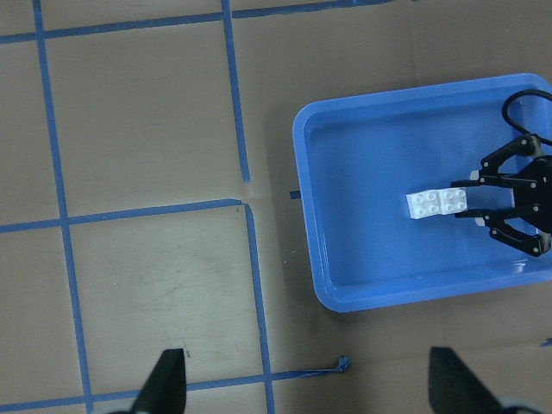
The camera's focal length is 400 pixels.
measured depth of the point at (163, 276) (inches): 20.6
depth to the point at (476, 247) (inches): 20.9
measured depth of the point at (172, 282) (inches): 20.6
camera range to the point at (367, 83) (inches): 20.5
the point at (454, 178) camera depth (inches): 20.7
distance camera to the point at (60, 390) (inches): 20.7
